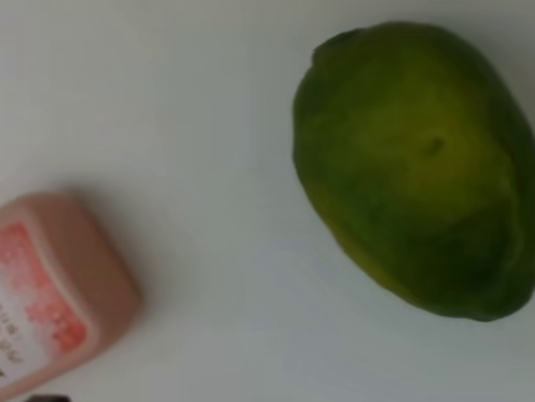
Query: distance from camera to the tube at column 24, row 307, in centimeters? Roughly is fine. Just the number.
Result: 23
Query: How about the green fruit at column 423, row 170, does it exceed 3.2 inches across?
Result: no
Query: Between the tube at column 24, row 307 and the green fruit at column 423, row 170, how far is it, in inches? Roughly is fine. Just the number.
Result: 5
